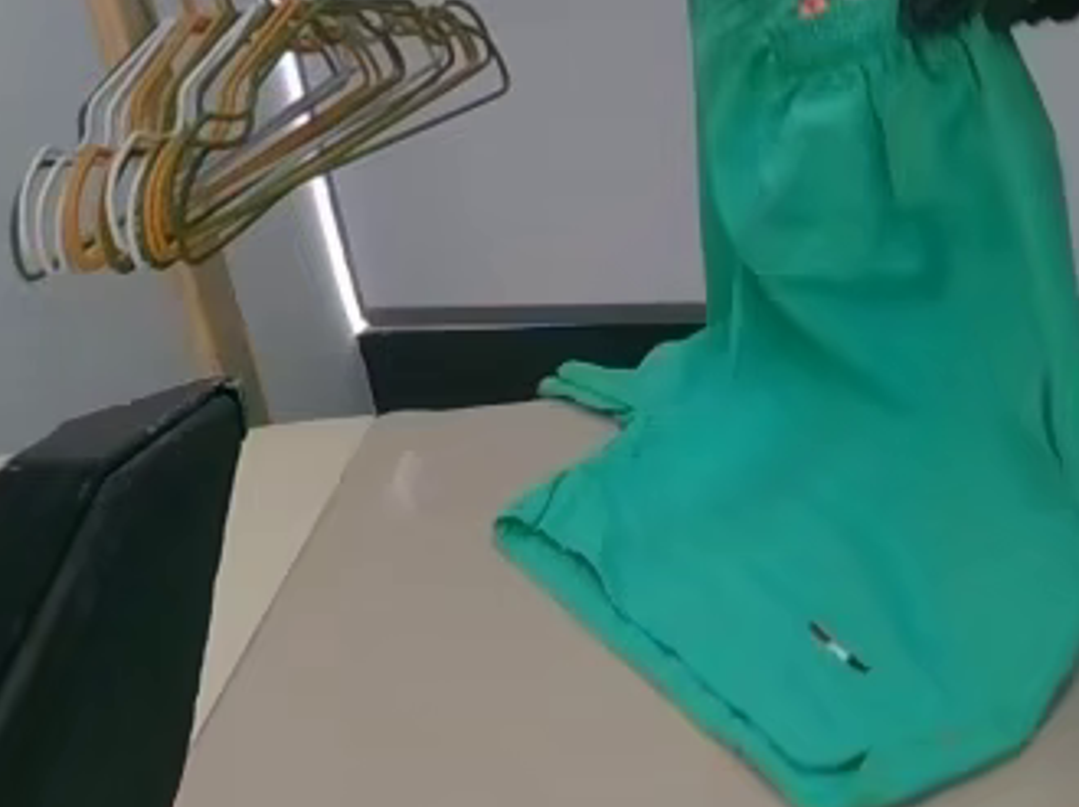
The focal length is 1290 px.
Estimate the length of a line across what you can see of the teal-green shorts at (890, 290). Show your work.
Actual span: about 27.0 cm
Opposite edges: (736, 753), (980, 22)
Span in pixels = sqrt((980 - 736)^2 + (753 - 22)^2) = 771 px
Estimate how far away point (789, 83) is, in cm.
52.5
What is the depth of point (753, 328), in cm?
60.6
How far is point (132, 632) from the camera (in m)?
0.076
